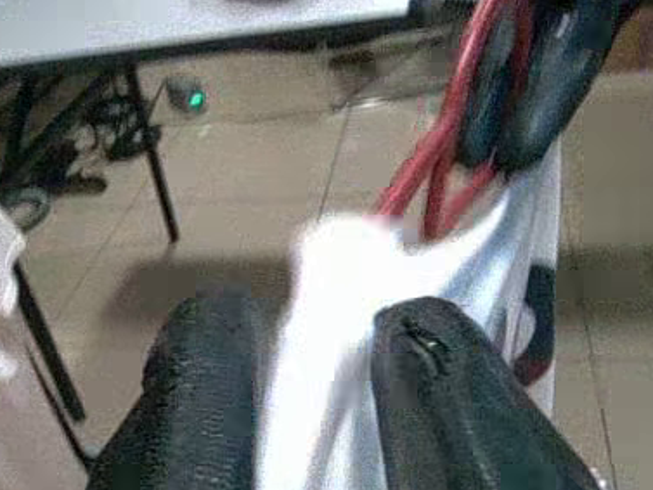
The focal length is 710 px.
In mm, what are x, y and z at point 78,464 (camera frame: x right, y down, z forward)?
(-373, 332, 1015)

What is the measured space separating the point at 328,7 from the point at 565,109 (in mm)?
623

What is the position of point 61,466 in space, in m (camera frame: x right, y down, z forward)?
(-0.384, 0.322, 0.975)

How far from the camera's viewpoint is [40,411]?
905 millimetres

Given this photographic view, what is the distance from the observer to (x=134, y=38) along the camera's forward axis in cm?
81.0

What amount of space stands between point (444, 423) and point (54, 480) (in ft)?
3.408

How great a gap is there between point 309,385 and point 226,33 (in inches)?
28.95

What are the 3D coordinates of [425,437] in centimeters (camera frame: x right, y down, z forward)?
(0.9, 1.9, 6.9)

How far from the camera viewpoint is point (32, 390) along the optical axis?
88.0 cm

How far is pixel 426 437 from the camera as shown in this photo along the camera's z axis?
0.224ft

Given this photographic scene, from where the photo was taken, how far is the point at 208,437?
63 mm

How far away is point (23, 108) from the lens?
1.022 meters

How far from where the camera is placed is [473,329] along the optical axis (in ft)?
0.279

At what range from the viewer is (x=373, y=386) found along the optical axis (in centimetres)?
8.7

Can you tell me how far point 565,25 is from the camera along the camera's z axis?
0.754 feet
